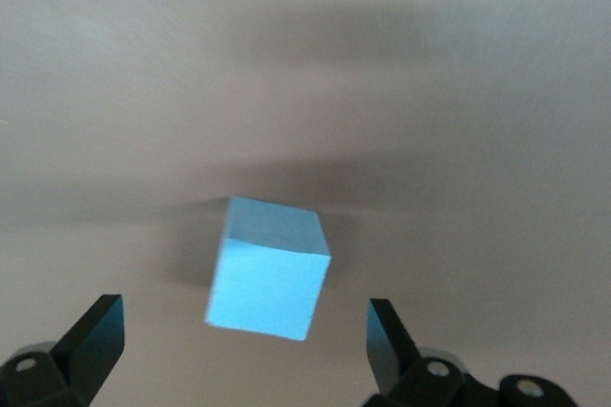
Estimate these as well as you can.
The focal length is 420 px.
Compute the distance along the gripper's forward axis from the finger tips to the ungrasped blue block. 2.6 inches.
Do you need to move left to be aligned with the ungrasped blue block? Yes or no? No.
